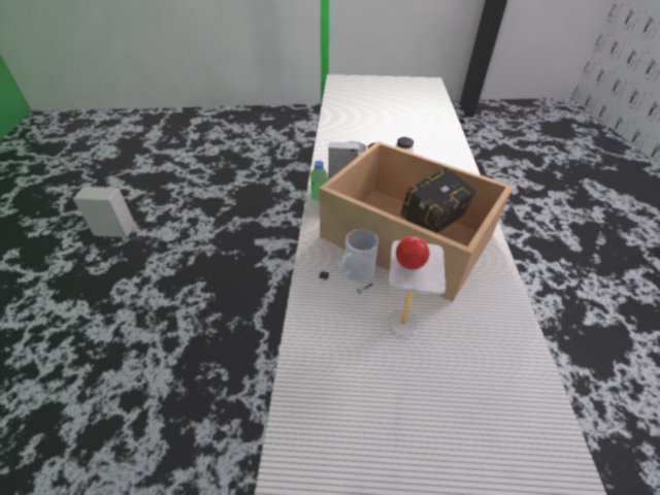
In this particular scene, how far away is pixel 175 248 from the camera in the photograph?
222.3cm

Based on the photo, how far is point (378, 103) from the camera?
5.678 feet

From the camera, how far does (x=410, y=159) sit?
1099 millimetres

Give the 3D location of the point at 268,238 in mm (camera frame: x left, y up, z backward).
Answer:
(369, 53, -2287)

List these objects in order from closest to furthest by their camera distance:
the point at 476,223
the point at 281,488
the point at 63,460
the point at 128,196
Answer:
the point at 281,488, the point at 476,223, the point at 63,460, the point at 128,196

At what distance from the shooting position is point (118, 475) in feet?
4.524

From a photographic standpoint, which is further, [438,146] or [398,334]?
[438,146]

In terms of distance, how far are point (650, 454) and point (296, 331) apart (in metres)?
1.540

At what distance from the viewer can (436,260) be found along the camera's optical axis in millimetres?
748

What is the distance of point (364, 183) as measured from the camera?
1154 mm

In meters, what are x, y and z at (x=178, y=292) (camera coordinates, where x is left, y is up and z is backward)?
(0.789, -0.234, -1.987)

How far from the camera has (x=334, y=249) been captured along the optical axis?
1052 millimetres

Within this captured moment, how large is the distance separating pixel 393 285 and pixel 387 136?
3.160 ft

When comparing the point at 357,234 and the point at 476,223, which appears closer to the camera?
the point at 357,234

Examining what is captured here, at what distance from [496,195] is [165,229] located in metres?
1.969

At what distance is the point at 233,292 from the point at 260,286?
141mm

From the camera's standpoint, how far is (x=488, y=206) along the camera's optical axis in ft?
3.415
